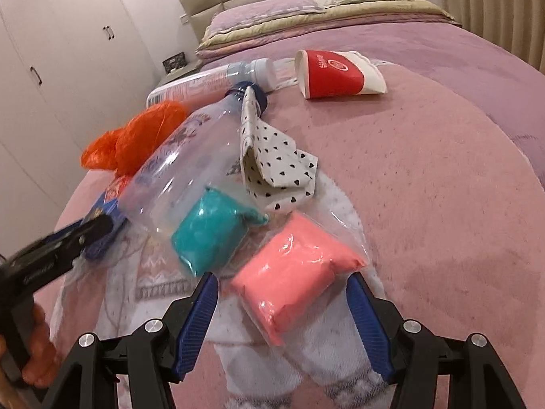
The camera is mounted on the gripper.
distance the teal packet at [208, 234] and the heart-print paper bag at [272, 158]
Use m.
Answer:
0.060
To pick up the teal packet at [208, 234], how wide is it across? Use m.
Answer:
0.049
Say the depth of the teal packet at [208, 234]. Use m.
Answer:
0.135
